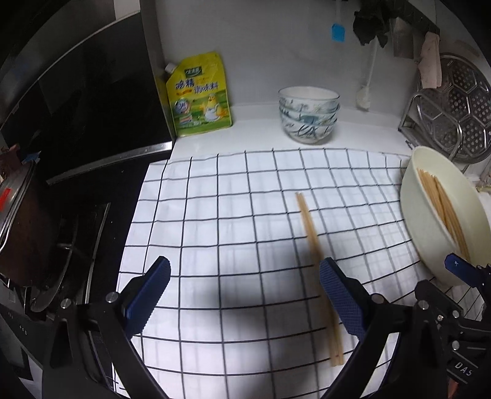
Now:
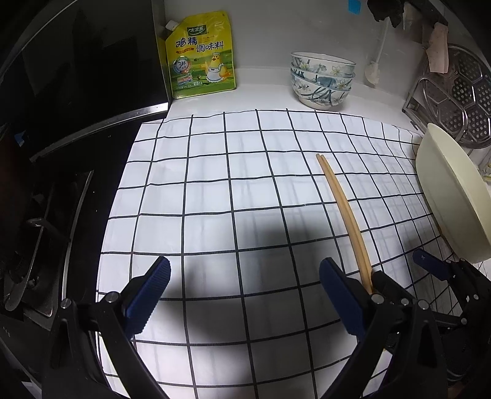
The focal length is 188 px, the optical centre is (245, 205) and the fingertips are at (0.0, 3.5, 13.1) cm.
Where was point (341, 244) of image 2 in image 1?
[305, 274]
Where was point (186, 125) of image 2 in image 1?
[185, 167]
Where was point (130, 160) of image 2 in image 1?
[141, 199]
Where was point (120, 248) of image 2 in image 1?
[134, 269]
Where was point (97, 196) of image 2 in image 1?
[114, 226]
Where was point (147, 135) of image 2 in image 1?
[154, 176]
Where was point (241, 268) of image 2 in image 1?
[221, 288]
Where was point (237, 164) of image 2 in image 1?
[225, 205]
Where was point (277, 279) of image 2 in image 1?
[248, 299]
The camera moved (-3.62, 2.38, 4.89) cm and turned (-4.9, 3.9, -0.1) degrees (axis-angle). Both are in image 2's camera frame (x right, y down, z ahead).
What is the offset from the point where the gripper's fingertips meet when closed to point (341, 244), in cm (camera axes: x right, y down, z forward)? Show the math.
In image 1: (305, 274)
Lens distortion: too large to triangulate
Estimated depth ~ 16.1 cm
Right of the camera ~ 9.3 cm
Down from the camera ~ 3.7 cm
Offset = (right, down, depth) - fingertips = (9.3, 3.7, 16.1) - (0.0, 3.5, 13.1) = (9.3, 0.2, 3.0) cm
Between the fingers? no
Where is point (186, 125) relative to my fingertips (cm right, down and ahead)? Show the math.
In image 1: (185, 167)
Lens distortion: too large to triangulate
Estimated depth ~ 23.4 cm
Right of the camera ~ -8.1 cm
Down from the camera ~ -11.2 cm
Offset = (right, down, depth) - fingertips = (-8.1, -11.2, 23.4) - (0.0, 3.5, 13.1) = (-8.1, -14.7, 10.3) cm
Between the fingers? no
